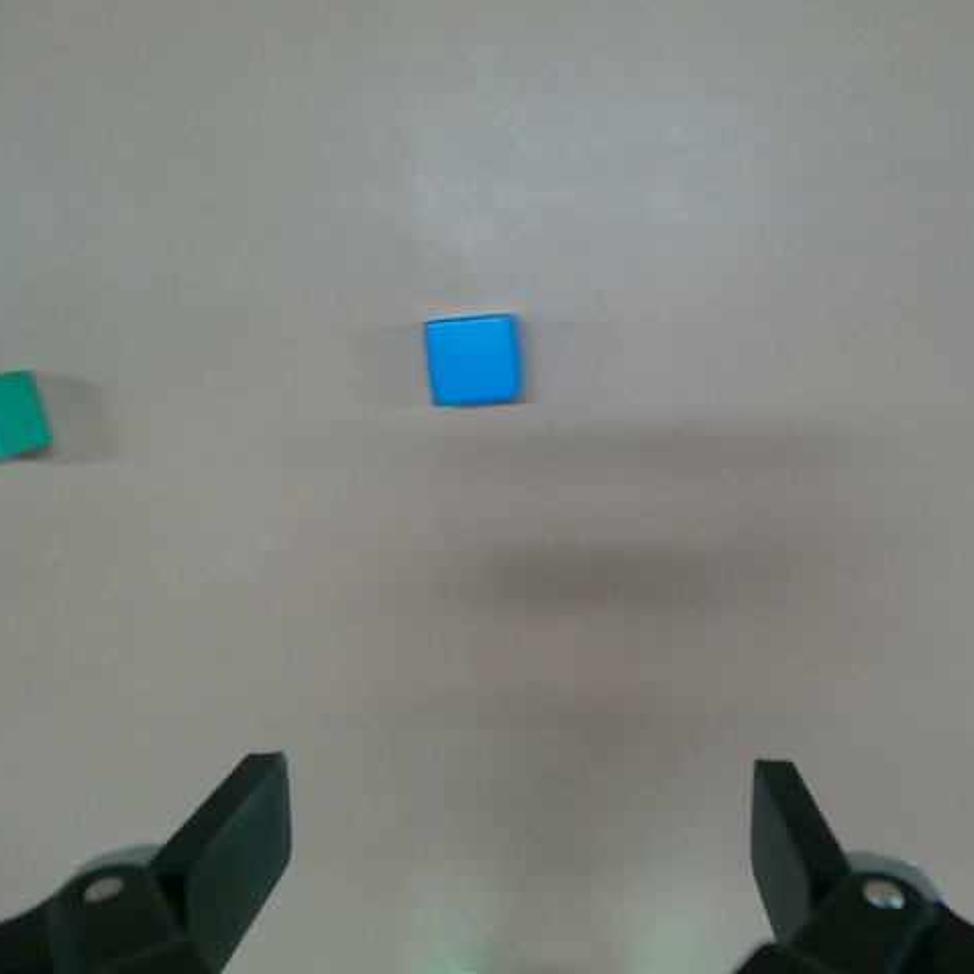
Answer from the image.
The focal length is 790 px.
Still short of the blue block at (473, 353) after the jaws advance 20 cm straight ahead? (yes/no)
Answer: Yes.
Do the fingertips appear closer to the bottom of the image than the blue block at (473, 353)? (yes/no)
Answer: Yes.
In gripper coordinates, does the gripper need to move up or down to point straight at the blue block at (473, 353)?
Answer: up
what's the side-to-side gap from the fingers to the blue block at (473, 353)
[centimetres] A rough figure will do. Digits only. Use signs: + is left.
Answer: 5
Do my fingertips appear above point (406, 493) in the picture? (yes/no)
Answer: No.
